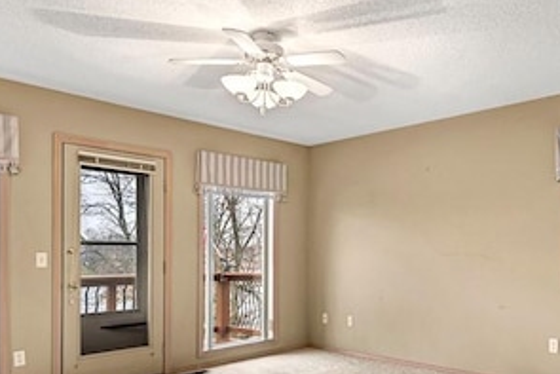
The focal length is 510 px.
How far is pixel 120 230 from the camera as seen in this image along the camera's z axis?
5.15m

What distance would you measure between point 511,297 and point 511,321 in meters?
0.22

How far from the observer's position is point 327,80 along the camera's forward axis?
13.4ft

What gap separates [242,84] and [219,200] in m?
2.71

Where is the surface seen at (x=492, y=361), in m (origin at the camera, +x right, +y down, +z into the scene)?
(1.94, 1.60, 4.24)

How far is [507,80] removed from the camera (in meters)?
3.80

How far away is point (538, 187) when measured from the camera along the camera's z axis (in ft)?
13.4

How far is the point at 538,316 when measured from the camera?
3.95m

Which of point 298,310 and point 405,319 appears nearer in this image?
point 405,319

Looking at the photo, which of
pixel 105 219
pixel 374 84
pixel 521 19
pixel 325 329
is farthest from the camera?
pixel 325 329

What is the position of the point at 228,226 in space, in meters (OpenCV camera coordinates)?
(-0.52, 0.47, 5.94)

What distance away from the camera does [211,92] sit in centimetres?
458

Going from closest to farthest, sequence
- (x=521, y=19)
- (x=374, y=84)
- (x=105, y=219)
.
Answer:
(x=521, y=19) → (x=374, y=84) → (x=105, y=219)

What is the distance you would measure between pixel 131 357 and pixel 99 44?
2766 mm

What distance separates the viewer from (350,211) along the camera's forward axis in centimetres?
587

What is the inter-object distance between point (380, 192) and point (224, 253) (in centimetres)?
186

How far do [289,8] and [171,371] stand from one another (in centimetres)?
367

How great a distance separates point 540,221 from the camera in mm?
4037

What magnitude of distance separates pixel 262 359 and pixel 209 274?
1.09 meters

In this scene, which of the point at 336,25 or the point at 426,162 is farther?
the point at 426,162

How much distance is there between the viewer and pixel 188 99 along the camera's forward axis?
485 cm

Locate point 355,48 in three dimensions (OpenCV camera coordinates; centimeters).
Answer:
(52, -89, 344)
